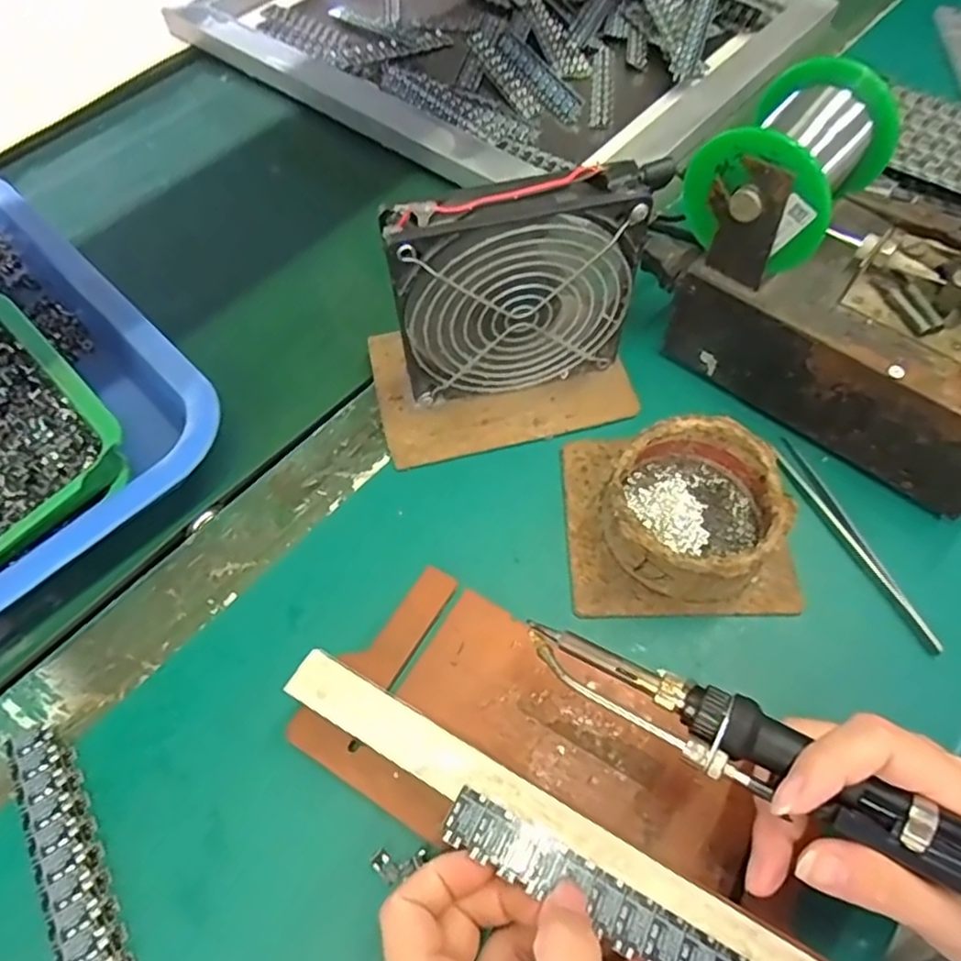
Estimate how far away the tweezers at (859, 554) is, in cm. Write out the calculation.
Edges: (778, 447), (942, 649)
Actual size across the line of sight ≈ 13.2 cm
Size in the image = √((942 - 778)² + (649 - 447)²) = 260 px
Focal length ≈ 660 px
Depth = focal length · actual size / size in the image = 660 · 13.2 / 260 = 33.5 cm
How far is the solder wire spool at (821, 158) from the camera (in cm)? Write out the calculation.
Edges: (712, 265), (889, 87)
Actual size across the line of sight ≈ 12.2 cm
Size in the image = √((889 - 712)² + (265 - 87)²) = 251 px
Depth = focal length · actual size / size in the image = 660 · 12.2 / 251 = 32.1 cm
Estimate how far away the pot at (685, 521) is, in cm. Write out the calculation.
Edges: (599, 509), (795, 509)
Actual size across the line of sight ≈ 9.6 cm
Size in the image = 795 - 599 = 196 px
Depth = focal length · actual size / size in the image = 660 · 9.6 / 196 = 32.3 cm
